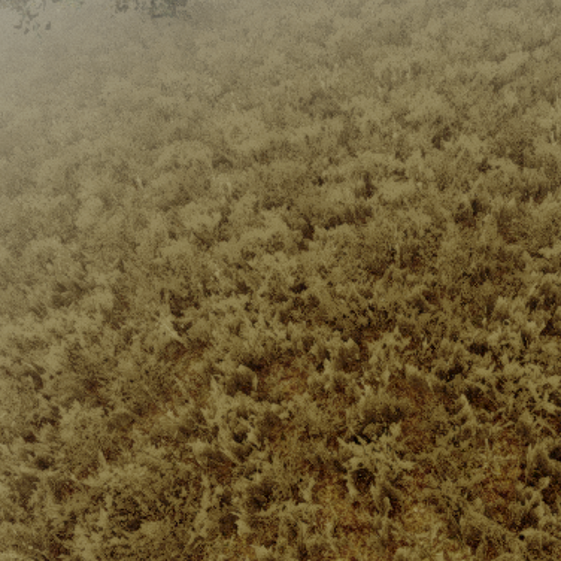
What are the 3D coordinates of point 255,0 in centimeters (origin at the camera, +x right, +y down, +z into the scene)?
(-62, -790, 1463)

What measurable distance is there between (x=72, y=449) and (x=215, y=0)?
1510cm

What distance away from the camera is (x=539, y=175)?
6112 millimetres

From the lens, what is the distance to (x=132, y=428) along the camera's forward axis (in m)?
5.14

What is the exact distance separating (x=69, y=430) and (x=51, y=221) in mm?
4107

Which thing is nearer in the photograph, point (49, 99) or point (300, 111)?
point (300, 111)

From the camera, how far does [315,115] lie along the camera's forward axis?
9.14 metres

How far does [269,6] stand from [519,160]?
33.7ft

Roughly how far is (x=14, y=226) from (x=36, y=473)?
4.95 metres

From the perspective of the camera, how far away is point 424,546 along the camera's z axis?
10.7 ft

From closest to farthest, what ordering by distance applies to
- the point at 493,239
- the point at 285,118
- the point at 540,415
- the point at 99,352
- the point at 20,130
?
the point at 540,415 → the point at 493,239 → the point at 99,352 → the point at 285,118 → the point at 20,130

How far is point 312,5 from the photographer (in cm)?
1337

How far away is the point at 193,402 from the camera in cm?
490

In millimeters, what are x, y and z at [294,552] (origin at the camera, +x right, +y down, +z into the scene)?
(117, 2136, 3541)

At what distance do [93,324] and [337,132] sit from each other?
4.78 m

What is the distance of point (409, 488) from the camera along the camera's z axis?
12.7ft

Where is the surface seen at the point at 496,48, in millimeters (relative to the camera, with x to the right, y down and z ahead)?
(3955, -4170, 8853)

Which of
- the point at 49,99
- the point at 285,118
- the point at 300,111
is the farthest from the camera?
the point at 49,99

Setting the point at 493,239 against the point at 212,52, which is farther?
the point at 212,52

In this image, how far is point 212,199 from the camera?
7.86 m

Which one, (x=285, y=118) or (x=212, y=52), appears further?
(x=212, y=52)

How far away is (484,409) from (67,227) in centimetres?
678

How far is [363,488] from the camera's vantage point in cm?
398
